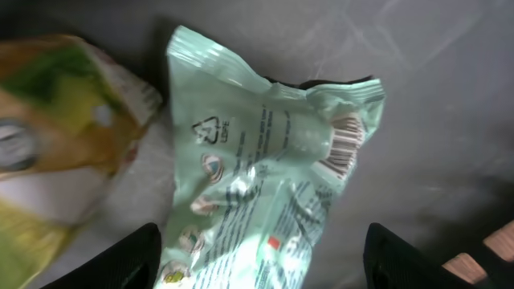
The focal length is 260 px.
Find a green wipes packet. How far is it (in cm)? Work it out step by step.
Pixel: (270, 136)
Edges: (176, 158), (353, 167)
Apparent span = √((353 - 176)² + (167 - 158)²) = 177 px
Actual span ≈ 7.0 cm
Depth = focal length · actual span / apparent span = 260 · 7.0 / 177 = 10.3 cm
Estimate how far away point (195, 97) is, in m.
0.095
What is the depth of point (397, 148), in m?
0.125
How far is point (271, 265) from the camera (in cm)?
11.2
